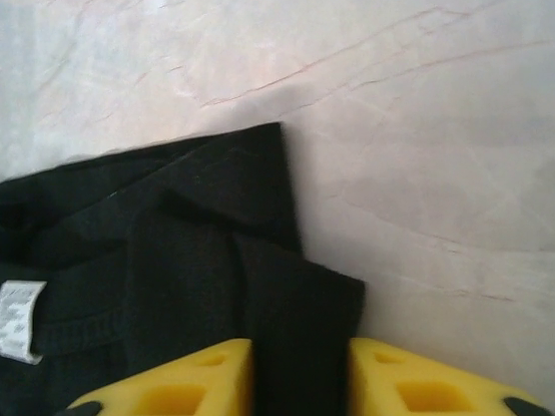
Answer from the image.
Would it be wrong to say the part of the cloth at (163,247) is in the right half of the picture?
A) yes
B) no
A
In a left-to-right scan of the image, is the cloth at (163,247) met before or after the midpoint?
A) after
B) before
B
